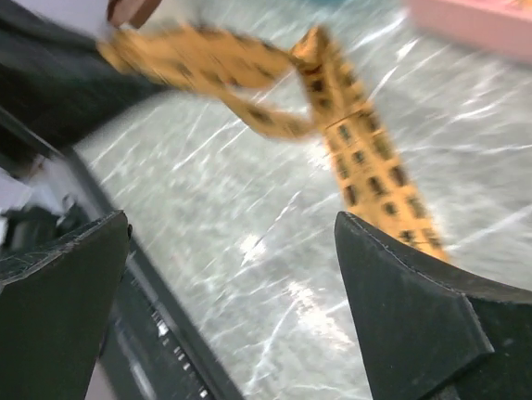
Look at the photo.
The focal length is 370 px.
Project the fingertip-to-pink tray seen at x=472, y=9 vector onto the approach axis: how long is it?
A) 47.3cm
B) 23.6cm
B

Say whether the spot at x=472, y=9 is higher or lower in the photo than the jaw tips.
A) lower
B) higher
B

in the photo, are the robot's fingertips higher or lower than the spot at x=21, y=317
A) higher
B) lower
A

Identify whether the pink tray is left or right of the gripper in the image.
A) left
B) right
B

